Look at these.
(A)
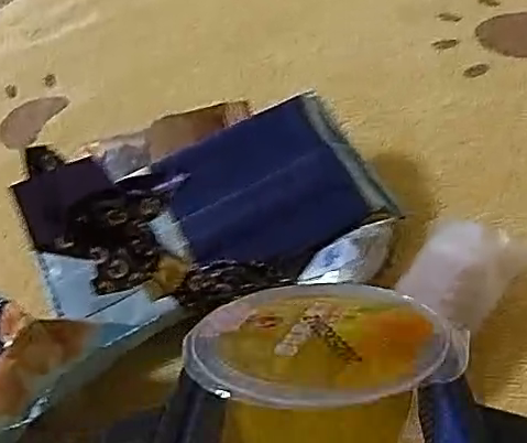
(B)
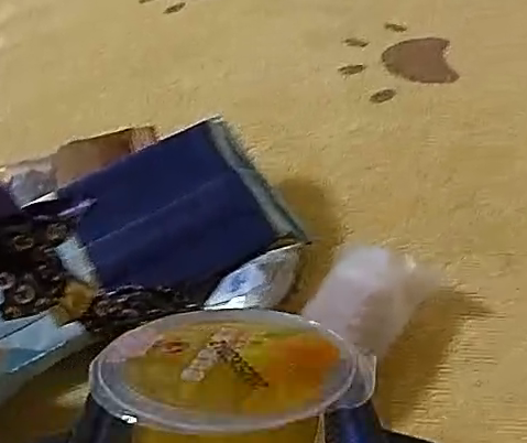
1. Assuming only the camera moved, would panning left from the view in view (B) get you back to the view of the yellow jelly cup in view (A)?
Yes.
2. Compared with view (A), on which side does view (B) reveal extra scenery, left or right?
Right.
